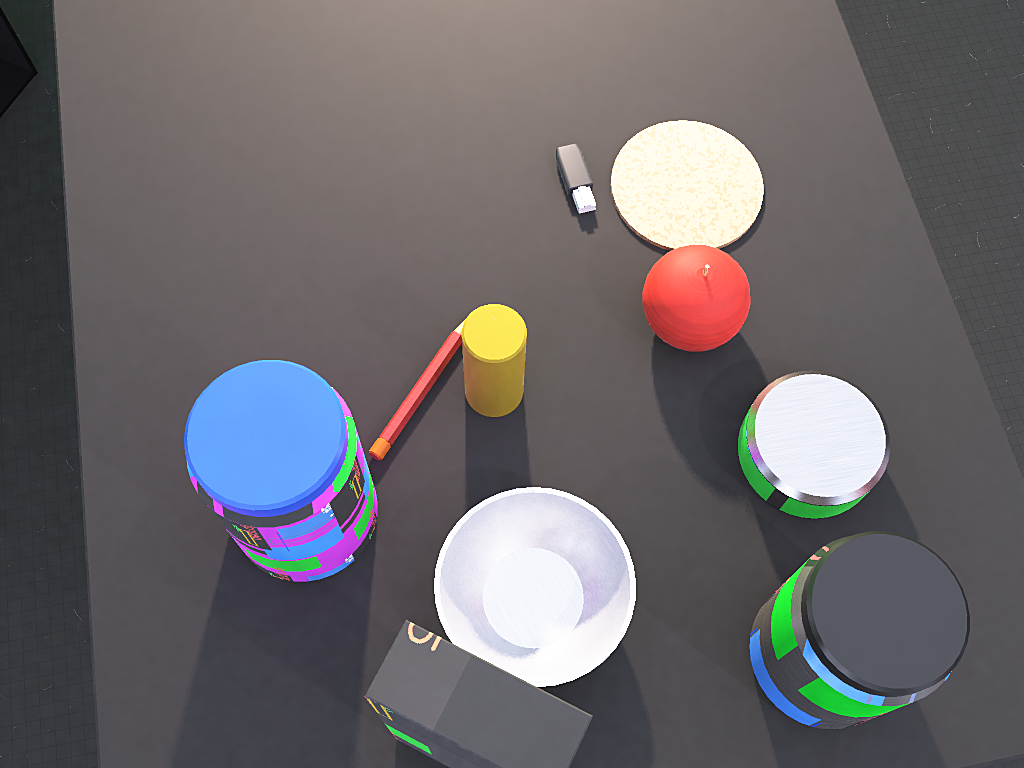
1. Determine the distance from the jar at (282, 469) to the can at (813, 444).
Approximately 31.1 cm.
2. Which is further off, the spot at pixel (759, 438) or the jar at (282, 469)?
The spot at pixel (759, 438).
3. Is the pencil at (417, 394) set back farther from the camera than the spot at pixel (796, 586)?
Yep.
4. How far apart are the pencil at (417, 394) and the cylinder at (494, 359) in real space, point to point?
Approximately 9.0 cm.
